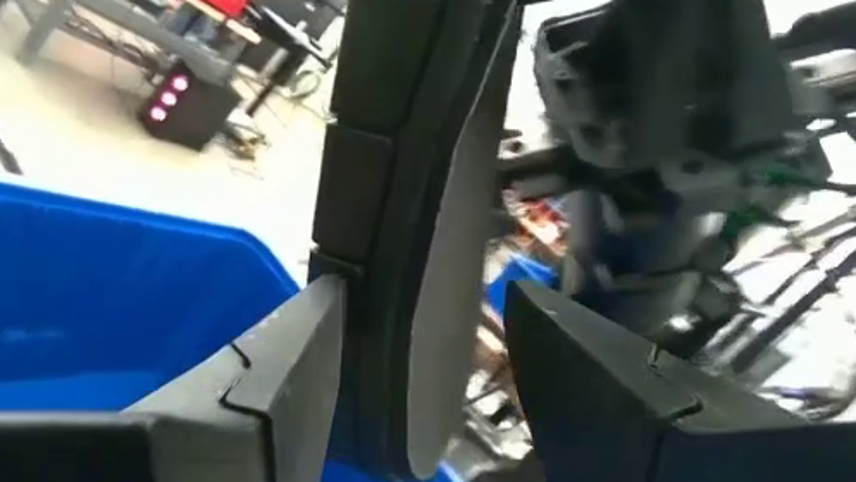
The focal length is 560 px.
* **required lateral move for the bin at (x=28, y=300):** left
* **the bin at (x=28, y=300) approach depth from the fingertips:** 287 mm
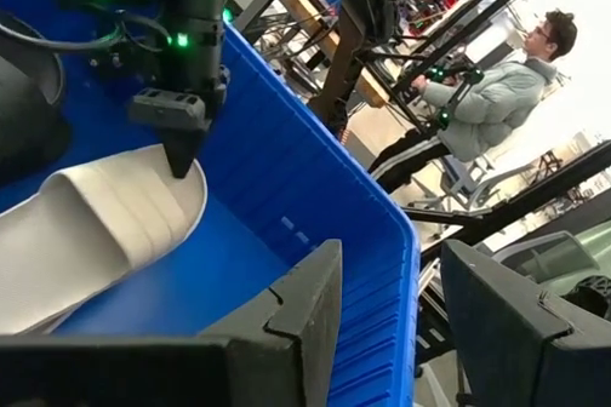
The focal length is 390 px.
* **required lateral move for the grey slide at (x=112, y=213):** left
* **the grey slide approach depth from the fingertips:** 189 mm
